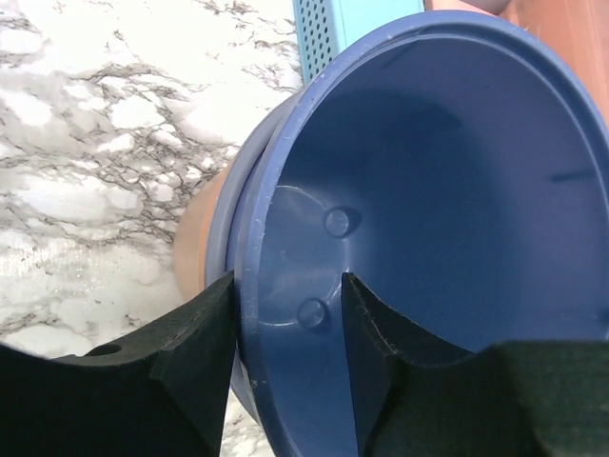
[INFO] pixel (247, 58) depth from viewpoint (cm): 52.2
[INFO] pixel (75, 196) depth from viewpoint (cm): 39.7
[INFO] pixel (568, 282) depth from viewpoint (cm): 24.0
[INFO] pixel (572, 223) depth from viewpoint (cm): 23.6
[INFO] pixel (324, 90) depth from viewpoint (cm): 13.7
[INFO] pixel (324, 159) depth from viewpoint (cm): 27.4
